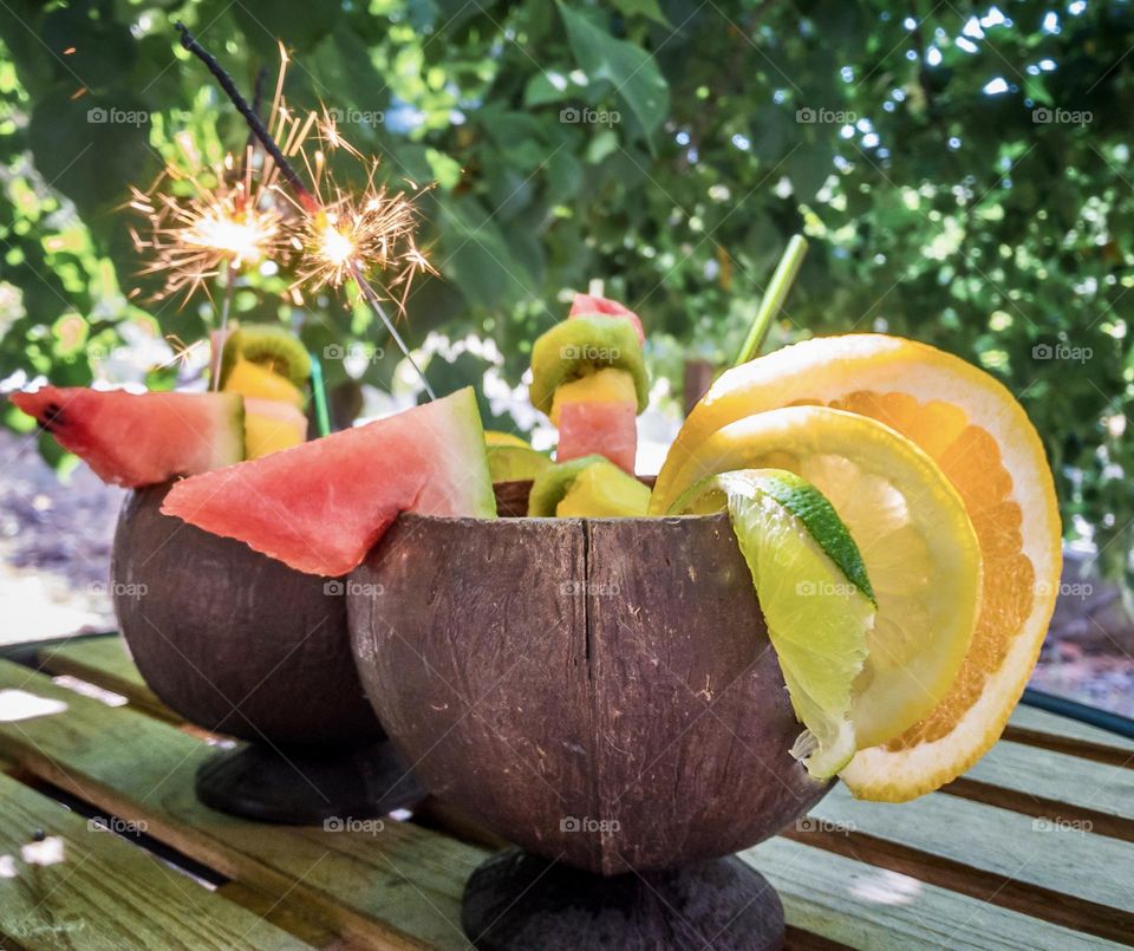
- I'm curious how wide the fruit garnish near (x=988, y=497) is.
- about 9.1 cm
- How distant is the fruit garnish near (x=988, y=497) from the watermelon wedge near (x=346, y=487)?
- about 15.0 cm
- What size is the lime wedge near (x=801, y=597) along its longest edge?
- about 6.3 cm
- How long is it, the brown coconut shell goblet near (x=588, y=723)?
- about 11.8 cm
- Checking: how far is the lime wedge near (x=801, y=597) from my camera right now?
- about 32.8 cm
